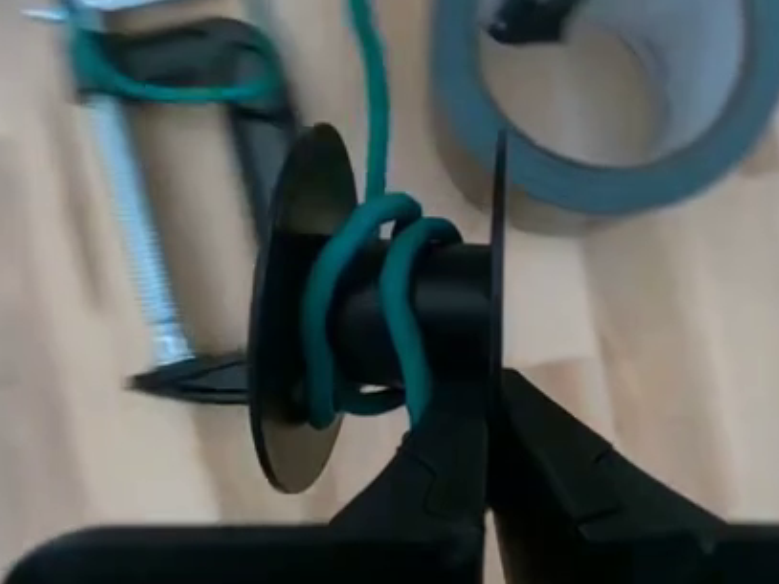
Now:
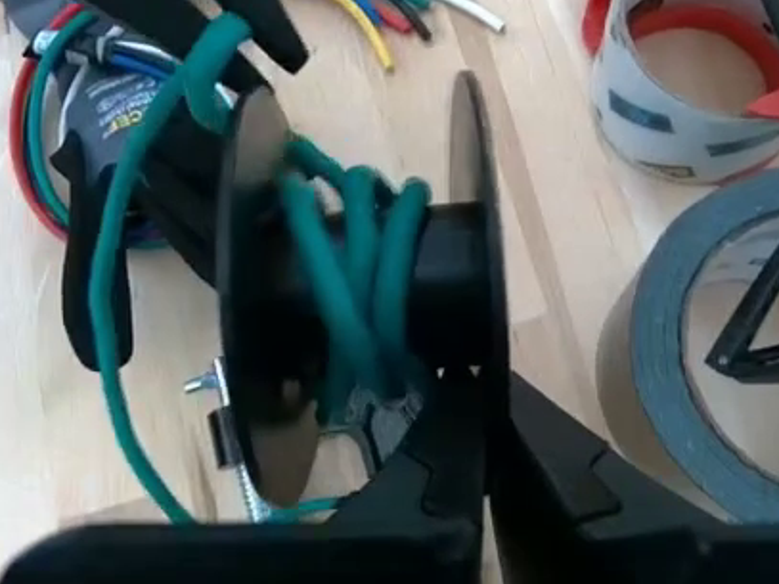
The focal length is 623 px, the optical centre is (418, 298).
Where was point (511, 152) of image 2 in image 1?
out of view
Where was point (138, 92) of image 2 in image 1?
out of view
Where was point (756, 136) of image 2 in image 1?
out of view
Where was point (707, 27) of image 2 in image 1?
out of view
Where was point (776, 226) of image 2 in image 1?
out of view
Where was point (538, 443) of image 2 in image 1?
on the gripper
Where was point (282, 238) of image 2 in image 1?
moved
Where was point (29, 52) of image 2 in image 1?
out of view
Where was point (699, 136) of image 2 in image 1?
out of view
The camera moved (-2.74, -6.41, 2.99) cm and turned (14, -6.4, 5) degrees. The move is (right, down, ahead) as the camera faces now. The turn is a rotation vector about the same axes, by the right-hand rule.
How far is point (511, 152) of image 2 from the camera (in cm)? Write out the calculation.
Match in image 1: out of view, so can't triangulate
Estimated depth ≈ 26.7 cm
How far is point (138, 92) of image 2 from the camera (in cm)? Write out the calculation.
Match in image 1: out of view, so can't triangulate
Estimated depth ≈ 28.0 cm
